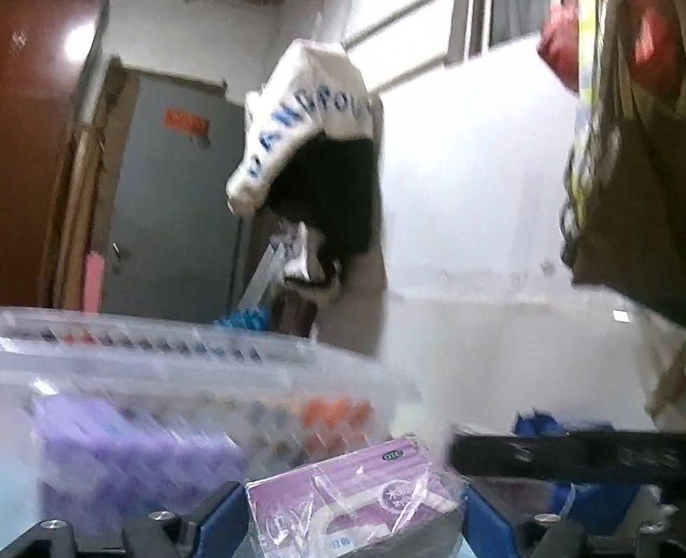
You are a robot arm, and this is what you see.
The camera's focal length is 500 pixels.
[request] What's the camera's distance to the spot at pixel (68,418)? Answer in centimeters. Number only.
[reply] 20.1
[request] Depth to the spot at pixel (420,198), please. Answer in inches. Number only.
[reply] 54.2
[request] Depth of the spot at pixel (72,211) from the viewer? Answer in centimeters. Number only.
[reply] 239.4
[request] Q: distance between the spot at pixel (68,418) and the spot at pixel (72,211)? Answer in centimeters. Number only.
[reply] 260.5
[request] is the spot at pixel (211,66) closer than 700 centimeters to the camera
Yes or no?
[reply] yes
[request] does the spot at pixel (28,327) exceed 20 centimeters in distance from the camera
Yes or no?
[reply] yes
